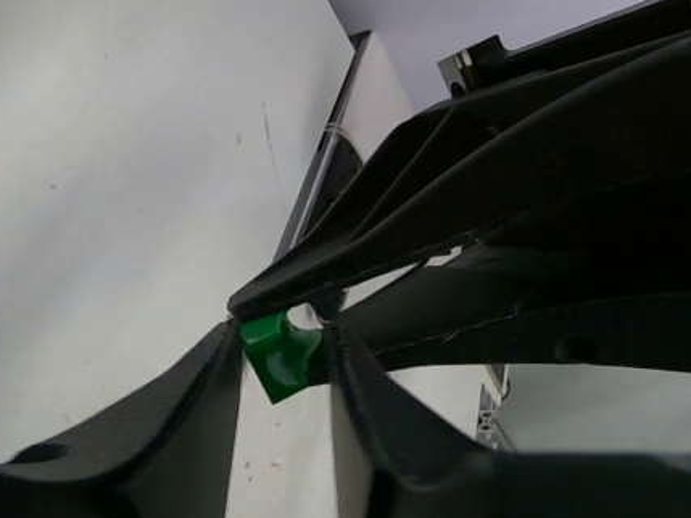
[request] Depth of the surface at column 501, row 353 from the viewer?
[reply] around 143 millimetres
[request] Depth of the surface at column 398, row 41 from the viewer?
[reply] around 789 millimetres
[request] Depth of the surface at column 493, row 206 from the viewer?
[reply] around 128 millimetres
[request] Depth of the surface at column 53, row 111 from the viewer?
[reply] around 376 millimetres
